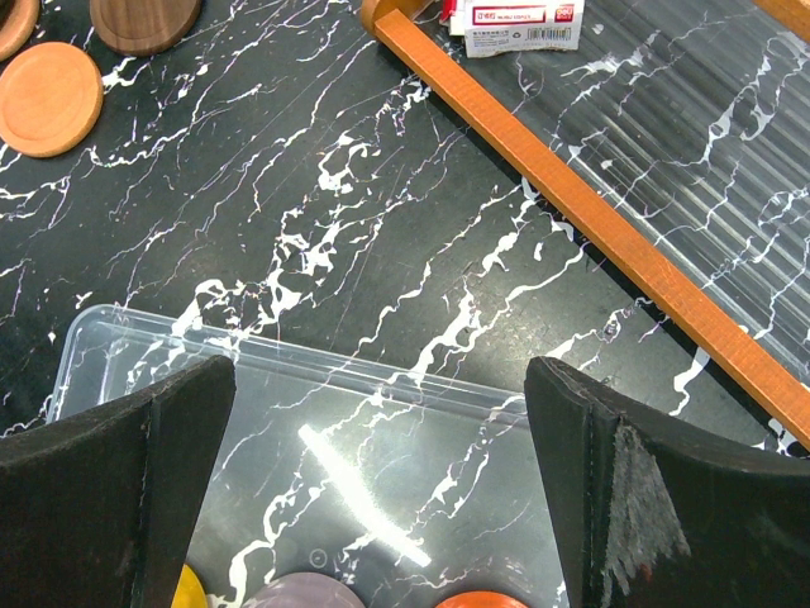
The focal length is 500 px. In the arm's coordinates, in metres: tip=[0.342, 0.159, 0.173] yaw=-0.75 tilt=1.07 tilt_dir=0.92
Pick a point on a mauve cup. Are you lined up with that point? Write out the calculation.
Mauve cup: at (324, 588)
Where the gripper would land if it went straight down: (432, 382)
Gap right in the picture ≈ -0.060 m
Gap up in the picture ≈ -0.113 m
Picture right, in the arm's axes = (cos(yaw), sin(yaw)) = (cos(-0.75), sin(-0.75)) = (0.732, -0.682)
Picture up, in the arm's axes = (-sin(yaw), cos(yaw)) = (0.682, 0.732)
Move = gap right * picture right + gap up * picture up = -0.060 * (0.732, -0.682) + (-0.113) * (0.682, 0.732) = (-0.121, -0.042) m
Goal = tip + move = (0.342, 0.159) + (-0.121, -0.042) = (0.221, 0.117) m
Distance to move = sqrt((-0.121)^2 + (-0.042)^2) = 0.128 m
Lined up (within 0.02 m)? 0.128 >= 0.02, so no
